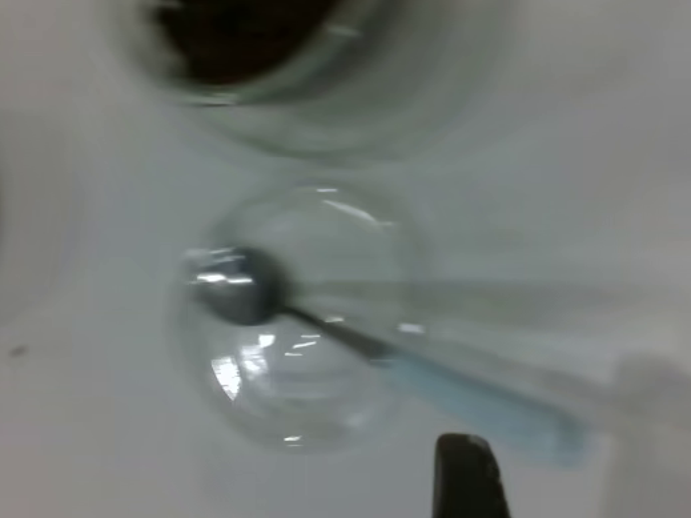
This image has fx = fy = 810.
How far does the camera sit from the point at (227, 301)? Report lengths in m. Roughly 0.276 m
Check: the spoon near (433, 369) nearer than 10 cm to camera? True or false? False
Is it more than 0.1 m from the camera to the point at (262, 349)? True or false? True
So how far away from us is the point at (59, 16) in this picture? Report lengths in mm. Roughly 326 mm
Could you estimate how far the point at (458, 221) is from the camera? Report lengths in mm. Roughly 248 mm
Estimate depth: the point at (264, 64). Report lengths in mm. Roughly 200 mm
